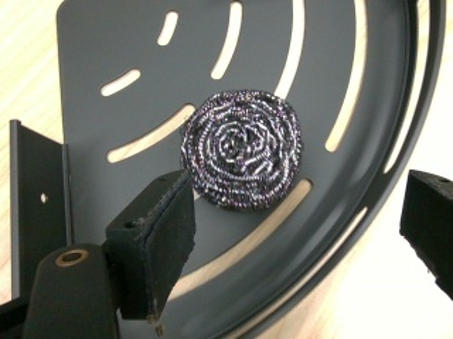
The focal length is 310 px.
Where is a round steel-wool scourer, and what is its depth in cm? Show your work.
Position in the image: (242, 150)
Opposite edges: (181, 149), (300, 149)
Apparent size = 300 − 181 = 119 px
Real size ≈ 5.4 cm
Depth = focal length × real size / apparent size = 310 × 5.4 / 119 = 14.1 cm
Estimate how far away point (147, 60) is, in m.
0.188
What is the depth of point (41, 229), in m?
0.144
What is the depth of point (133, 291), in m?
0.069
